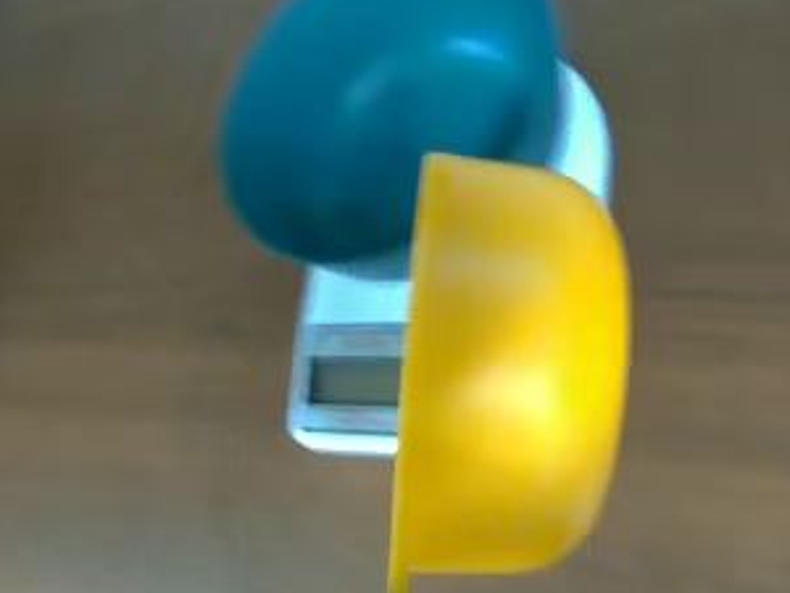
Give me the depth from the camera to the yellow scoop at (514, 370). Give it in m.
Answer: 0.099 meters
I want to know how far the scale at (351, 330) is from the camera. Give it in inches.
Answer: 17.4 inches
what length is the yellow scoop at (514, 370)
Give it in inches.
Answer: 2.1 inches
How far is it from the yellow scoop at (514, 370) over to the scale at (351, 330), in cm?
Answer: 34.6 centimeters
